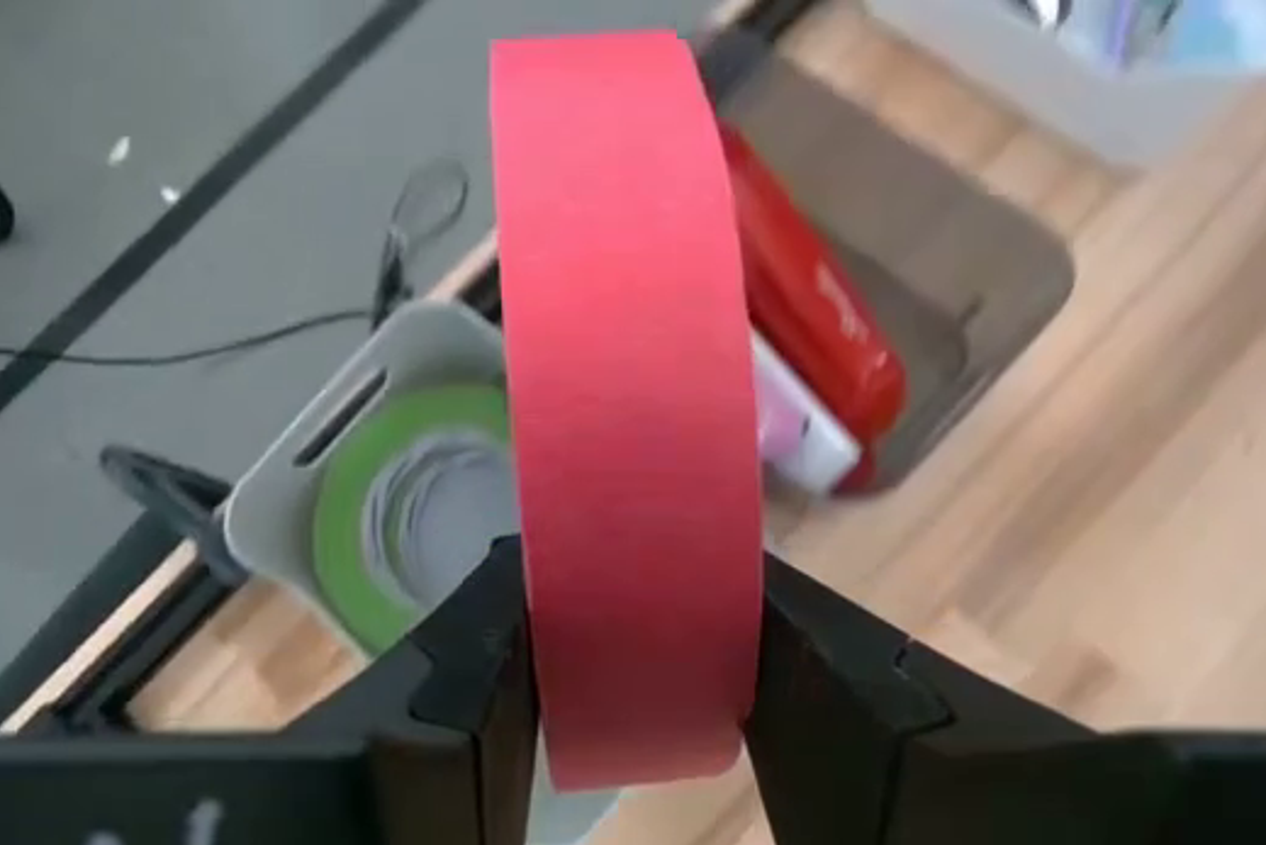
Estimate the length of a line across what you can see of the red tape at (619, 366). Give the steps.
True size ≈ 2.4 cm
Edge pixels: (512, 419), (755, 396)
Apparent size = sqrt((755 - 512)^2 + (419 - 396)^2) = 244 px
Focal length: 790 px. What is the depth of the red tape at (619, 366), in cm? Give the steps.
Distance = focal length * true size / apparent size = 790 * 2.4 / 244 = 7.8 cm
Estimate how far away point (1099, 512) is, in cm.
34.6
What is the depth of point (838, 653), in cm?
7.3
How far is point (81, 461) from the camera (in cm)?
139.9
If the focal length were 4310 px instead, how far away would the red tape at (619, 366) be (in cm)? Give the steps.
Distance = focal length * true size / apparent size = 4310 * 2.4 / 244 = 42.4 cm
